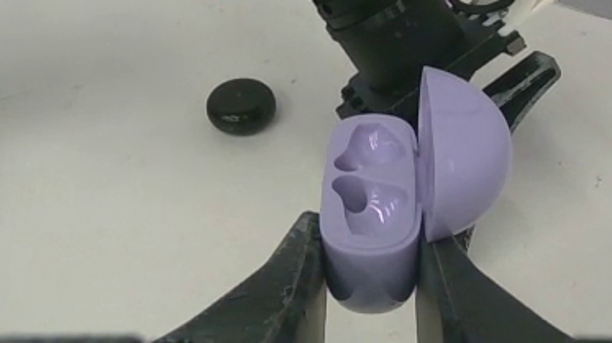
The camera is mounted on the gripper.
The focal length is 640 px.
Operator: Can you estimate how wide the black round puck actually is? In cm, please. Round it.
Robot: Roughly 5 centimeters
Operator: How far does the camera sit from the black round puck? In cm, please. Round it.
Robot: Roughly 45 centimeters
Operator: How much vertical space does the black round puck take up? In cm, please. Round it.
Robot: Roughly 2 centimeters
